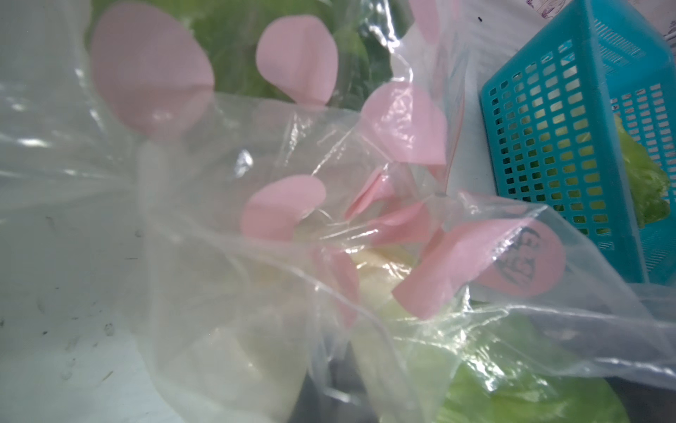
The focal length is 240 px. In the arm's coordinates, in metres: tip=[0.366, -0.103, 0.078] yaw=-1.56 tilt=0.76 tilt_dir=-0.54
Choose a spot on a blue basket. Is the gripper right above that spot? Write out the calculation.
Blue basket: pixel (595, 68)
Spot straight below the gripper: (288, 307)
Gap right in the picture ≈ 0.194 m
Gap up in the picture ≈ 0.155 m
Picture right, in the arm's axes = (cos(yaw), sin(yaw)) = (cos(-1.56), sin(-1.56)) = (0.011, -1.000)
Picture up, in the arm's axes = (-sin(yaw), cos(yaw)) = (1.000, 0.011)
Move = gap right × picture right + gap up × picture up = 0.194 × (0.011, -1.000) + 0.155 × (1.000, 0.011) = (0.157, -0.192) m
Target = tip + move = (0.366, -0.103) + (0.157, -0.192) = (0.523, -0.295) m
Distance to move = √(0.157² + (-0.192)²) = 0.248 m
Lined up (within 0.02 m)? 0.248 ≥ 0.02, so no
